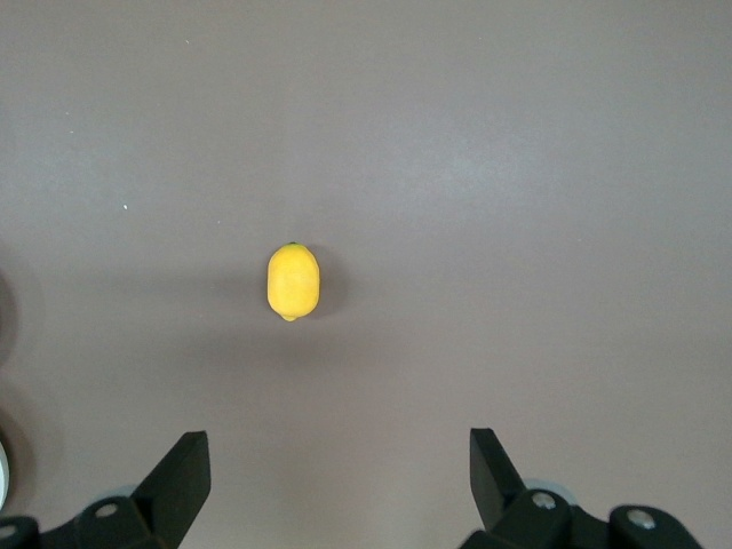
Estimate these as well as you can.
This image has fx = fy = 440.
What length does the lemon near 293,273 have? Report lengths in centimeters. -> 9.1
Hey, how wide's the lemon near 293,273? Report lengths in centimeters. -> 5.9
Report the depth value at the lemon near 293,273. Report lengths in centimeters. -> 49.7
